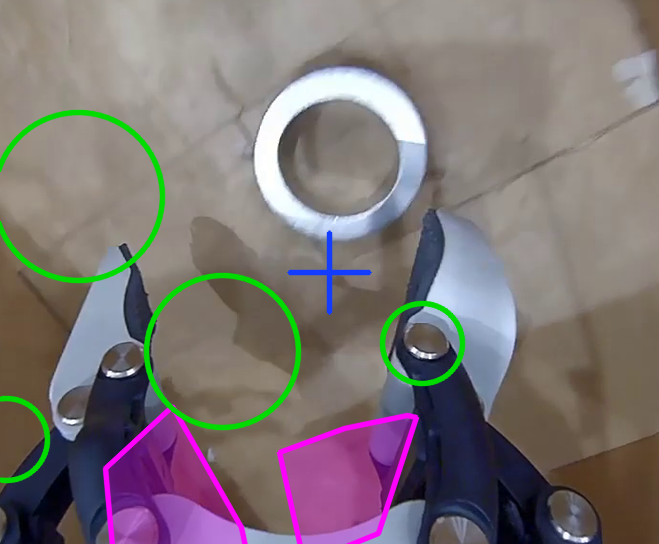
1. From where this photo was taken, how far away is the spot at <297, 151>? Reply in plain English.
It's about 0.379 m away.
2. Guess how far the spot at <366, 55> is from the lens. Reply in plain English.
The spot at <366, 55> sits about 0.349 m away.
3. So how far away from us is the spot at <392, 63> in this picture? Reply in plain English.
Maybe 0.350 m.
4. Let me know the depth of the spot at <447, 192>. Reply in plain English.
Depth: 0.386 m.
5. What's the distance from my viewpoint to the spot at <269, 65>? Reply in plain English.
The spot at <269, 65> sits about 0.360 m away.
